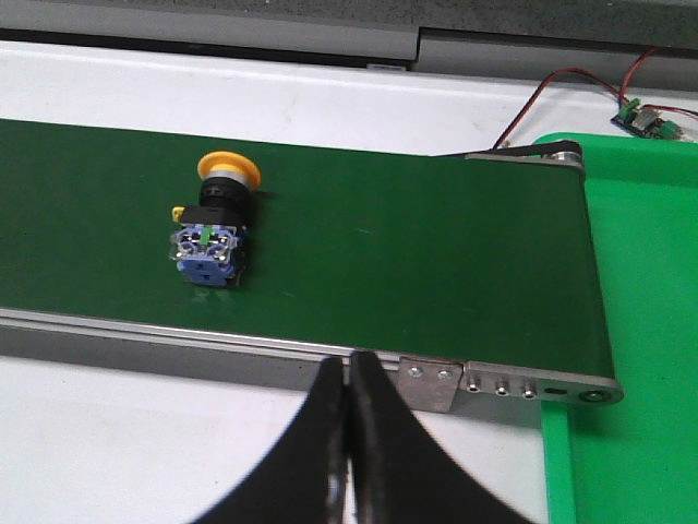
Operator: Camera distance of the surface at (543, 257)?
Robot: 32.1 centimeters.
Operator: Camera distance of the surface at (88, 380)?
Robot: 35.0 centimeters.
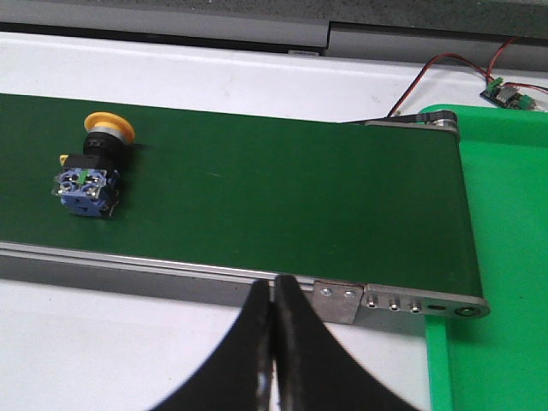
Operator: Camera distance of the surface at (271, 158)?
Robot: 34.8 centimeters.
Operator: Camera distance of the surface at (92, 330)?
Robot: 33.4 centimeters.
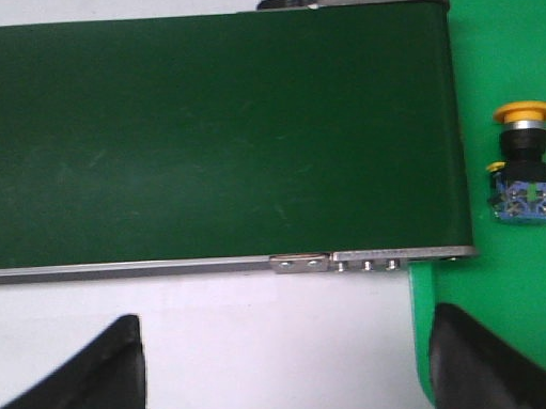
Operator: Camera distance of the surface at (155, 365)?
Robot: 34.5 centimeters.
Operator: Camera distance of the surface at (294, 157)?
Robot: 30.2 centimeters.
